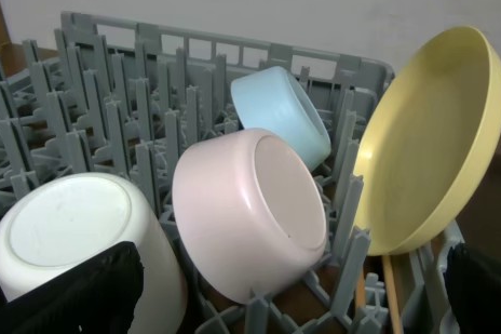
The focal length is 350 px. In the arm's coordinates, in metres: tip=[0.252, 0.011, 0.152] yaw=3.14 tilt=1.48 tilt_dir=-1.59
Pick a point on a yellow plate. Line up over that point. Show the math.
Yellow plate: at (431, 137)
Going straight down, the gripper lands: below the picture
Error right in the picture ≈ 0.121 m
Error up in the picture ≈ 0.177 m
Picture right, in the arm's axes = (cos(yaw), sin(yaw)) = (cos(3.14), sin(3.14)) = (-1.000, 0.002)
Picture up, in the arm's axes = (-sin(yaw), cos(yaw)) = (-0.002, -1.000)
Move = error right × picture right + error up × picture up = 0.121 × (-1.000, 0.002) + 0.177 × (-0.002, -1.000) = (-0.121, -0.177) m
New position = tip + move = (0.252, 0.011) + (-0.121, -0.177) = (0.131, -0.166) m
Distance to move = √((-0.121)² + (-0.177)²) = 0.214 m
Lined up before moving (within 0.02 m)? 0.214 ≥ 0.02, so no
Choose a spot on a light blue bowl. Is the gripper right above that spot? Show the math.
Light blue bowl: at (274, 107)
Going straight down, the gripper lands: below the picture
Error right in the picture ≈ -0.006 m
Error up in the picture ≈ 0.202 m
Picture right, in the arm's axes = (cos(yaw), sin(yaw)) = (cos(3.14), sin(3.14)) = (-1.000, 0.002)
Picture up, in the arm's axes = (-sin(yaw), cos(yaw)) = (-0.002, -1.000)
Move = error right × picture right + error up × picture up = -0.006 × (-1.000, 0.002) + 0.202 × (-0.002, -1.000) = (0.006, -0.202) m
New position = tip + move = (0.252, 0.011) + (0.006, -0.202) = (0.258, -0.191) m
Distance to move = √(0.006² + (-0.202)²) = 0.202 m
Lined up (within 0.02 m)? 0.202 ≥ 0.02, so no
